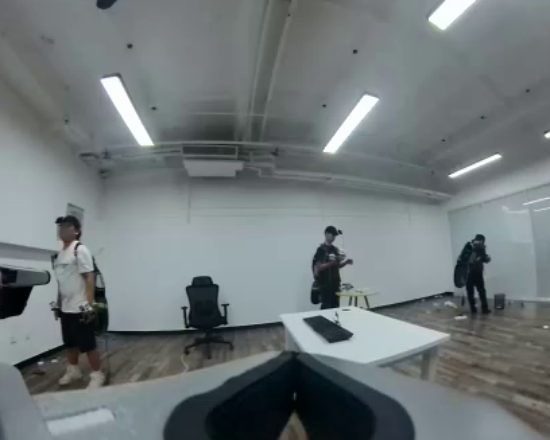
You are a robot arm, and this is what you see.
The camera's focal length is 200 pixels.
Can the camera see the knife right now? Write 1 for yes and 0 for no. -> 0
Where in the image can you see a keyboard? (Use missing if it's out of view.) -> <326, 330>
